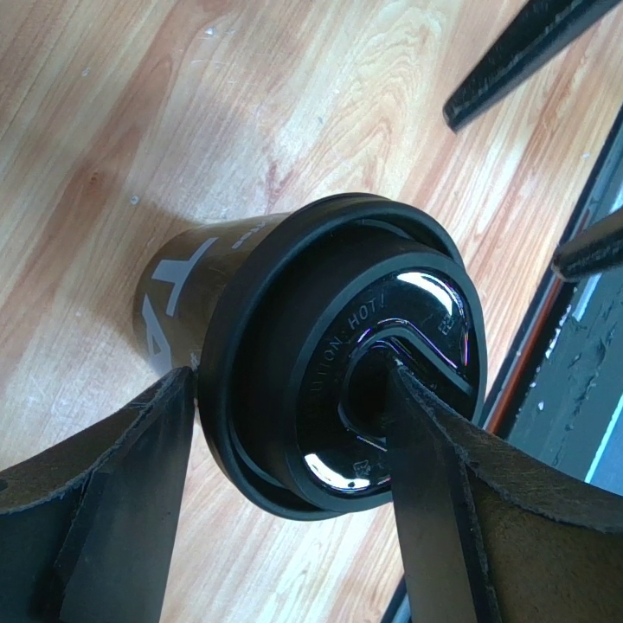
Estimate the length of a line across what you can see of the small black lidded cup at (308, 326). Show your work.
Physical span ≈ 7.5 cm
Opposite edges: (282, 213), (352, 511)
Span in pixels = √((352 - 282)² + (511 - 213)²) = 306 px
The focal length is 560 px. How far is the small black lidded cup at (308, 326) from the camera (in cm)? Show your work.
Distance = focal length · physical span / span in pixels = 560 · 7.5 / 306 = 13.7 cm
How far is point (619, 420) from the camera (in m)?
0.453
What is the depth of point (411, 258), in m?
0.133
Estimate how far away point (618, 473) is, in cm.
47.4
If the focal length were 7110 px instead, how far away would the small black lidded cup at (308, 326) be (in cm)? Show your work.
Distance = focal length · physical span / span in pixels = 7110 · 7.5 / 306 = 174.3 cm
